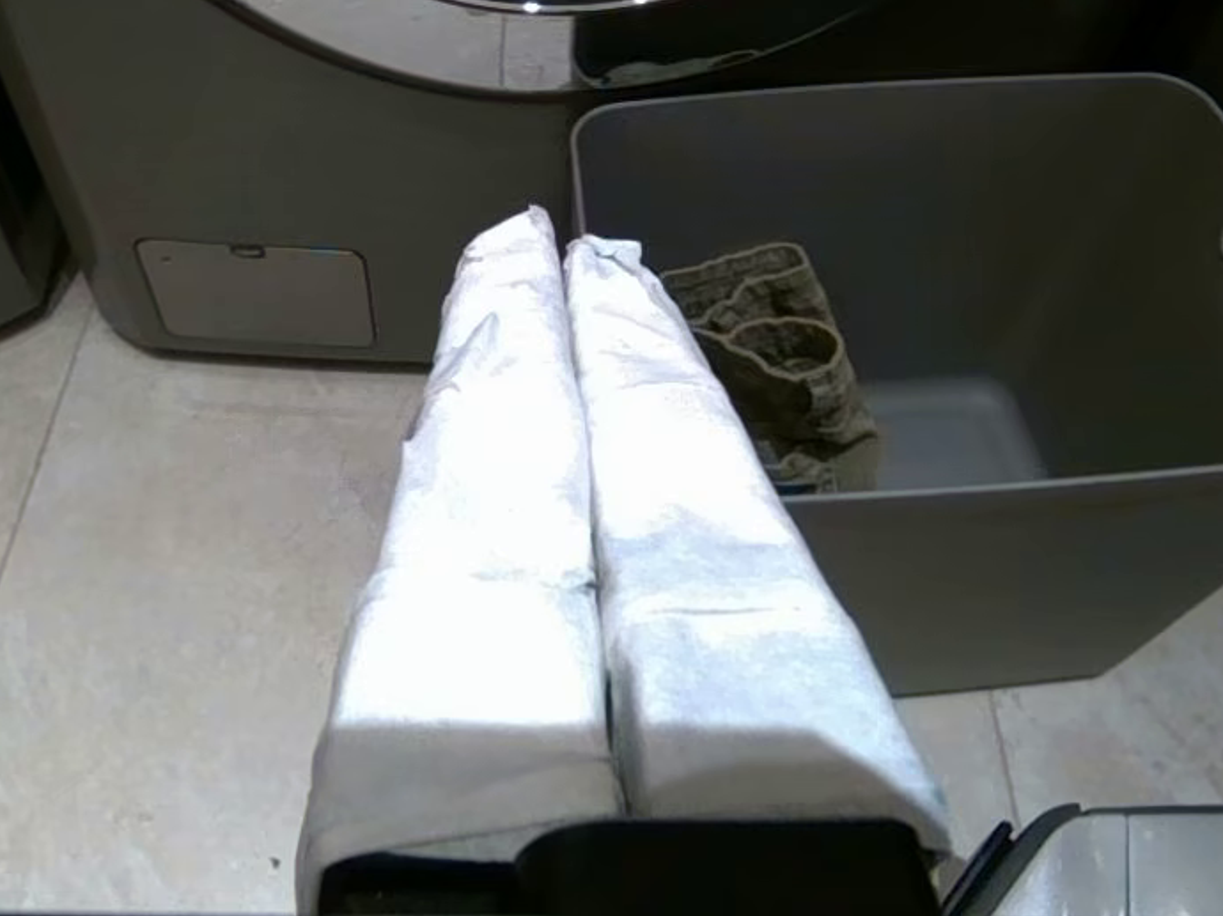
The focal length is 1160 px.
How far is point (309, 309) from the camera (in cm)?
81.2
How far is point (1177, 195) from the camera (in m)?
0.649
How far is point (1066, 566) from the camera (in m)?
0.560
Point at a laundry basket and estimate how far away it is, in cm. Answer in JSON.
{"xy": [1140, 388], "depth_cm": 69.6}
